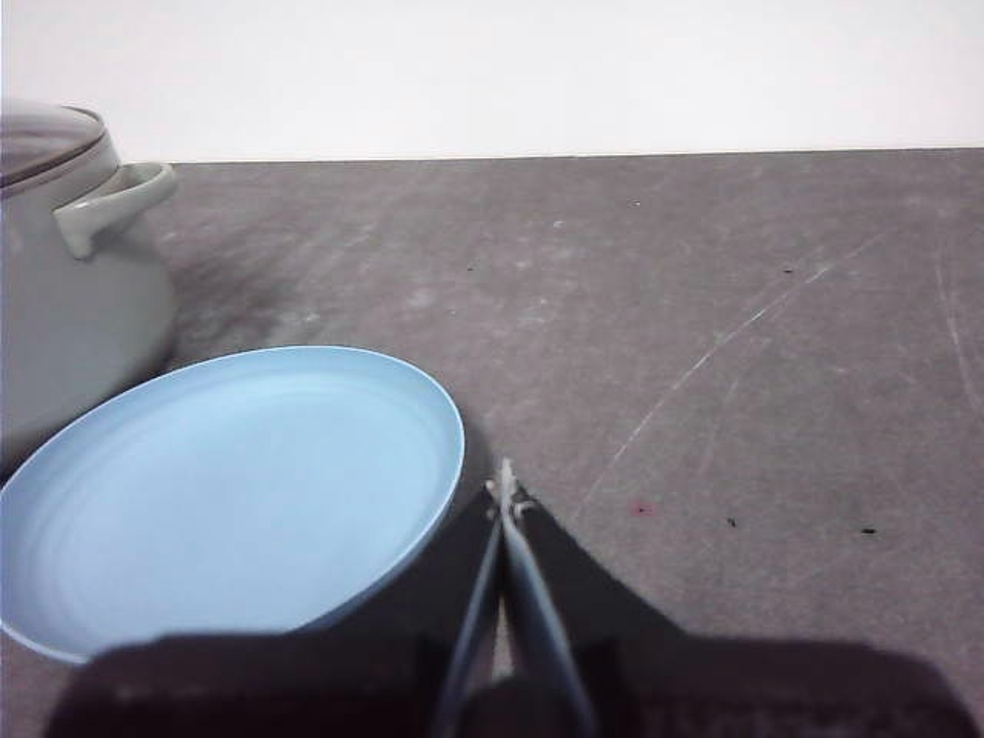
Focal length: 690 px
Q1. Quick one: depth of the light-blue plate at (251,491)? I need it in meters. Digits only.
A1. 0.314

Q2. Give the horizontal offset in the image from the fingertips to the light-blue plate. I need it in meters. Digits only. Use signs: + is right.
A2. -0.114

